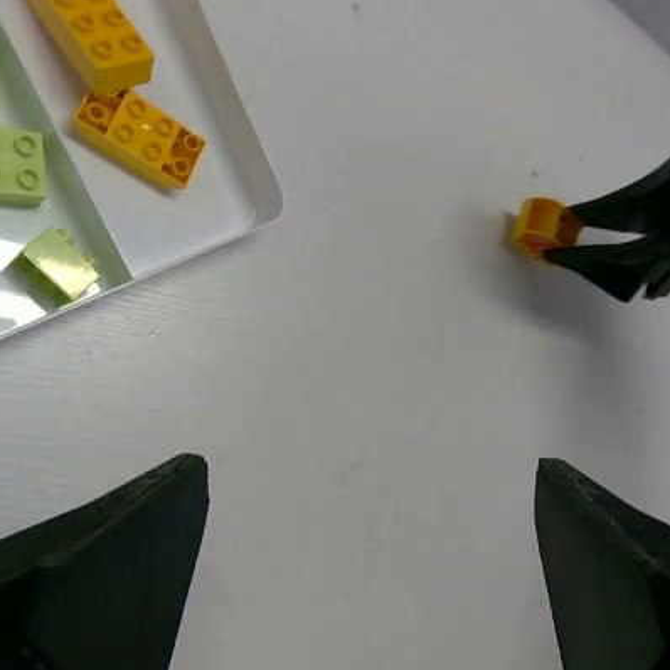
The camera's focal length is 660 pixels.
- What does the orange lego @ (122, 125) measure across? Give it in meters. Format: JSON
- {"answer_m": 0.035}
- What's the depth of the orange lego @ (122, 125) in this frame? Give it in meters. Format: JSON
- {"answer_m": 0.341}
